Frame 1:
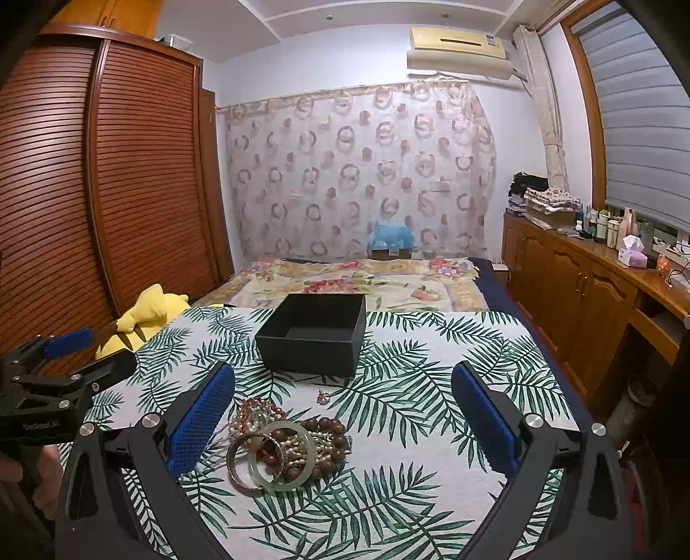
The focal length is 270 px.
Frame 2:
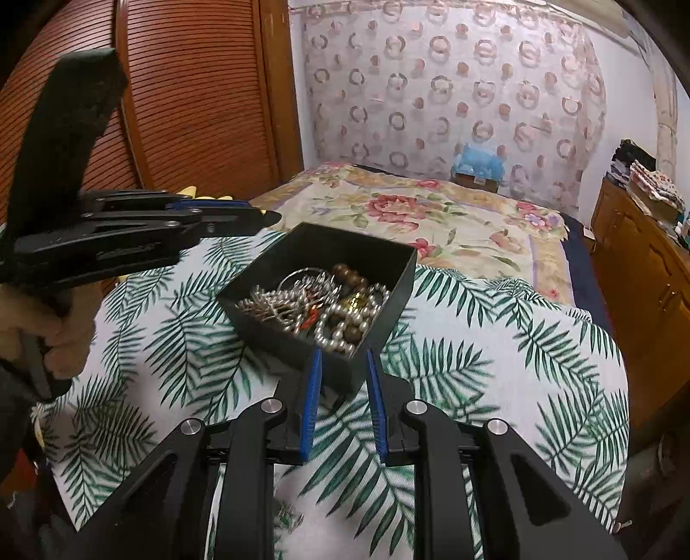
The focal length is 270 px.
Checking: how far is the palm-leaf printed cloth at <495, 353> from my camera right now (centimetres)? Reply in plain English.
Looks like 20.4 cm.
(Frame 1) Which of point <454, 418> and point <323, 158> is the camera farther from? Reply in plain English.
Point <323, 158> lies farther out.
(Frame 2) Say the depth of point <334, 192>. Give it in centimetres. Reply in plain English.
Roughly 119.4 cm from the viewpoint.
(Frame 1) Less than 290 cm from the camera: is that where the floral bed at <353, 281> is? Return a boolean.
True
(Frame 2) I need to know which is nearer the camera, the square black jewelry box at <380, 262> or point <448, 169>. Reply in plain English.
The square black jewelry box at <380, 262> is the nearer one.
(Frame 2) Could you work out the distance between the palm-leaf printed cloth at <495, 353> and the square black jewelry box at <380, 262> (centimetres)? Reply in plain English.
Best guess: 13.8 cm.
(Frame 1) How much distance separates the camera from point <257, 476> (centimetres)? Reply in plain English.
Approximately 19.5 cm.
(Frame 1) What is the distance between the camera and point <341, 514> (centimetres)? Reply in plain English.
16.4 cm or so.
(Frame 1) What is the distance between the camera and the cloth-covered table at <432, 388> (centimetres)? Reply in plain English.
Maybe 29.2 cm.
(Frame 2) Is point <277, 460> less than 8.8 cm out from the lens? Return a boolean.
True
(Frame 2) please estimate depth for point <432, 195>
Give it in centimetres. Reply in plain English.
Roughly 112.4 cm.
